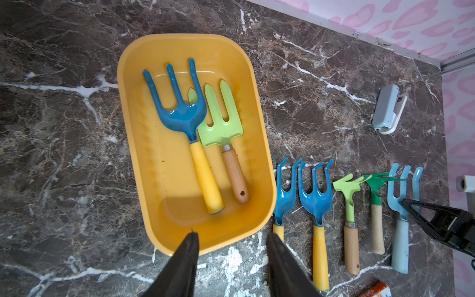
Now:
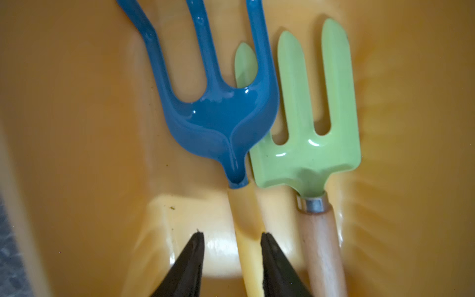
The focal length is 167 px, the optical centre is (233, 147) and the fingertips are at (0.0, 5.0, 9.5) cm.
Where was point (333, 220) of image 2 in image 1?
[234, 153]
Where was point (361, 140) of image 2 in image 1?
[241, 122]
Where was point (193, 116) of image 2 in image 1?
[172, 115]
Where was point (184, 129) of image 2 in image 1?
[167, 120]
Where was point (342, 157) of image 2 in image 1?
[236, 130]
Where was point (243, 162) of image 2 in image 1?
[195, 132]
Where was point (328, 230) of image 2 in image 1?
[232, 156]
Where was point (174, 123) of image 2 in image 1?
[163, 118]
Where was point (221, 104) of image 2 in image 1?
[183, 110]
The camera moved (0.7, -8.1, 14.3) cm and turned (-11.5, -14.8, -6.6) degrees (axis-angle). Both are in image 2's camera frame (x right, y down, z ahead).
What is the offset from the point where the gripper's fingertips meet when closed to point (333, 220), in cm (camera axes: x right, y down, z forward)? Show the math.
Match in image 1: (234, 153)
Lens distortion: small
Corrected for the turn = (234, 153) rotated by (11.5, 14.8, 6.6) degrees = (280, 121)
Parallax in y = 121 − 220 = -99 px
Pixels from centre = 121 − 147 = -26 px
Depth = (focal length × move down − pixels from centre × move ahead) / parallax = (167 × (-8.1) − (-26) × 14.3) / (-99) = (-1352.7 − (-371.8)) / (-99) = -980.9 / (-99) = 9.9 cm
Right of the camera ≈ 5.9 cm
Down from the camera ≈ 4.0 cm
Offset = (right, down, depth) − fingertips = (5.9, 4.0, 9.9) − (0.0, 5.0, 9.5) = (5.9, -1.0, 0.4) cm
Would closing now pinch that exact spot? no
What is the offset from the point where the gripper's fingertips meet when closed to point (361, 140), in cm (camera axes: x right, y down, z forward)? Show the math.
Match in image 1: (241, 122)
Lens distortion: small
Corrected for the turn = (241, 122) rotated by (11.5, 14.8, 6.6) degrees = (293, 88)
Parallax in x = 293 − 361 = -68 px
Pixels from centre = 293 − 233 = 60 px
Depth = (focal length × move right − pixels from centre × move ahead) / parallax = (167 × 0.7 − 60 × 14.3) / (-68) = (116.9 − 858) / (-68) = -741.1 / (-68) = 10.9 cm
Right of the camera = (x − centre x) × depth / focal length = (361 − 233) × 10.9 / 167 = 8.4 cm
Down from the camera = (y − centre y) × depth / focal length = (140 − 147) × 10.9 / 167 = -0.5 cm
Offset = (right, down, depth) − fingertips = (8.4, -0.5, 10.9) − (0.0, 5.0, 9.5) = (8.4, -5.5, 1.4) cm
Would closing now pinch that exact spot? no
